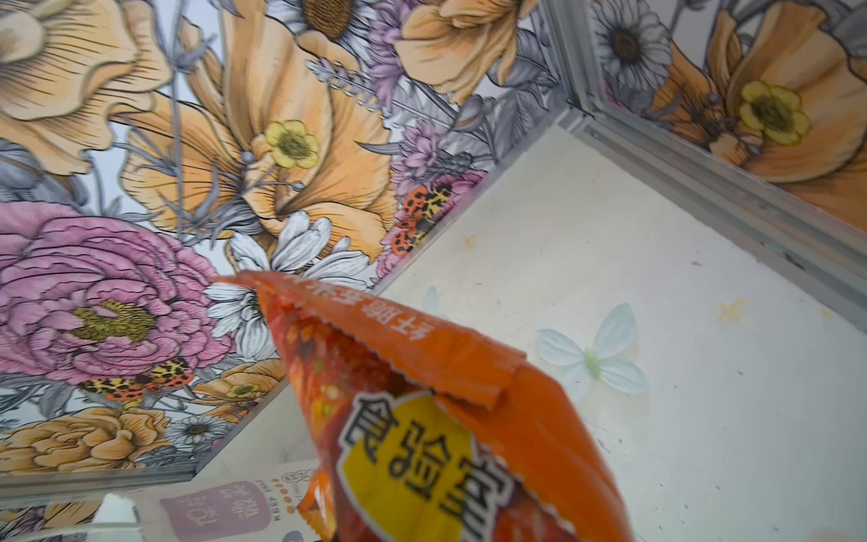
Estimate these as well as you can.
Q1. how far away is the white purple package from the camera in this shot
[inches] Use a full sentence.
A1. The range from the camera to the white purple package is 12.2 inches.

